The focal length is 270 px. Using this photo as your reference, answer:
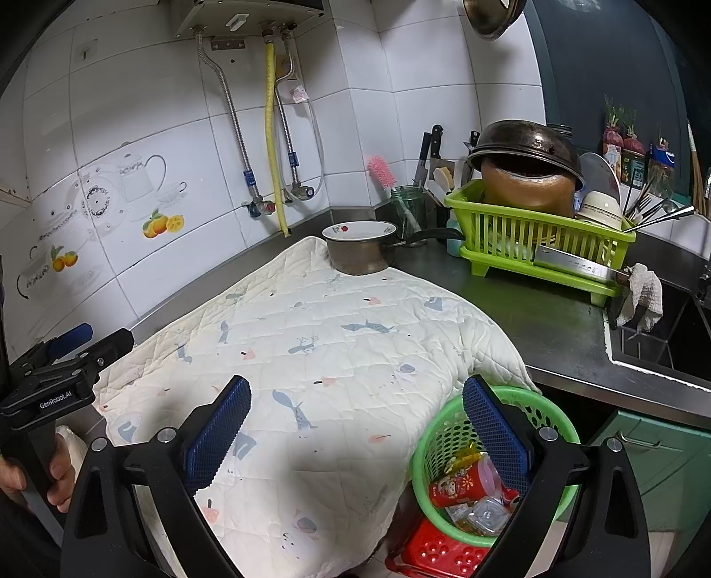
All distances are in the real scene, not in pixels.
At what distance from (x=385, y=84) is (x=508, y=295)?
72.3cm

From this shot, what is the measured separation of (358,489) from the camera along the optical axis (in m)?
0.260

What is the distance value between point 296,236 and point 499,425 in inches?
29.14

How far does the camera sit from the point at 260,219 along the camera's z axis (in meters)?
0.666

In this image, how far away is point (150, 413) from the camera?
14.75 inches

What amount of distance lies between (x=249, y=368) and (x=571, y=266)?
2.067 feet

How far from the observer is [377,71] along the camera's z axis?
616mm

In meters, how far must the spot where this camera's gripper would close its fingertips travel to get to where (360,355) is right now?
0.312

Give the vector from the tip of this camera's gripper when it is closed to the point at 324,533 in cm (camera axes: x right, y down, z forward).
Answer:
(-3.4, 21.4, 8.9)

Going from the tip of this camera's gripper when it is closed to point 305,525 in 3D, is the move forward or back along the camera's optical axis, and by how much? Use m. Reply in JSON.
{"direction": "forward", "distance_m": 0.096}

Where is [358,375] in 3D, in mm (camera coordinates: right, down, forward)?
(6, 110, 403)

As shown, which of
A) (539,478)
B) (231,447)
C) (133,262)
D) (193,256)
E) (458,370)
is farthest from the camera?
(193,256)

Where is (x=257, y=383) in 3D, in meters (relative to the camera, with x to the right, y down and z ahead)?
(-0.161, 0.134, 0.420)

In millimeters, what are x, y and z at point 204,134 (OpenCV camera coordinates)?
(-344, -384, 471)

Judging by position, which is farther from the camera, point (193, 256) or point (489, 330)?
point (193, 256)

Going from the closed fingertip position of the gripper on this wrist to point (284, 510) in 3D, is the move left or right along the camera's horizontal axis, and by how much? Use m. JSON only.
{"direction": "left", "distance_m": 0.082}

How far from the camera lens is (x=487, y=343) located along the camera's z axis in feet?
1.335

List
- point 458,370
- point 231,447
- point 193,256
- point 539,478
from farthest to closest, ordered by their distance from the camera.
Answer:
1. point 193,256
2. point 458,370
3. point 231,447
4. point 539,478

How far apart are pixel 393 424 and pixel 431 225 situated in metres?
0.615

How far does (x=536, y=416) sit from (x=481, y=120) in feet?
2.498

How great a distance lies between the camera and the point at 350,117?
0.617 m

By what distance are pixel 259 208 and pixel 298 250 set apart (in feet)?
0.576

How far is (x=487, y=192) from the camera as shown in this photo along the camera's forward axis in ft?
1.632

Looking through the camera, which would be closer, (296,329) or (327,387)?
(327,387)

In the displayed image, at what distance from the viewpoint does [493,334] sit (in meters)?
0.416

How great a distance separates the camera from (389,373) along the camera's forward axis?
1.295 ft

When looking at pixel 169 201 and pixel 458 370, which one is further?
pixel 169 201
